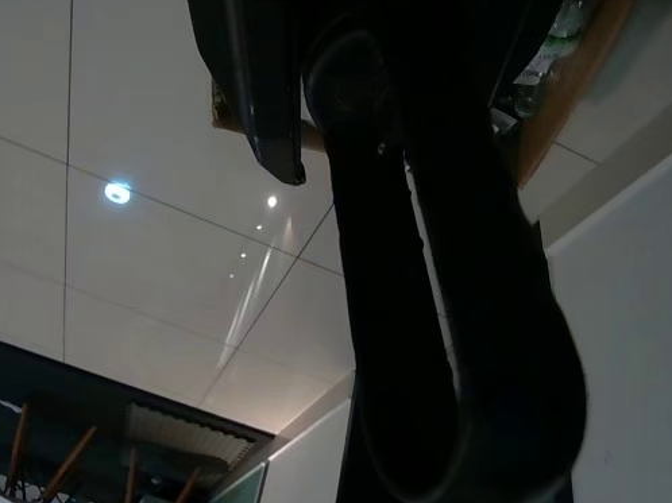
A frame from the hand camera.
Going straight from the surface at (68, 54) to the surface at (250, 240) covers 529 millimeters.
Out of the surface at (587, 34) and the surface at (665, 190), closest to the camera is the surface at (587, 34).
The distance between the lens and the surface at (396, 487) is 65 millimeters.
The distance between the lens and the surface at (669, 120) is 837 millimeters.
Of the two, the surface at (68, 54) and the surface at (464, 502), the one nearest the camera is the surface at (464, 502).
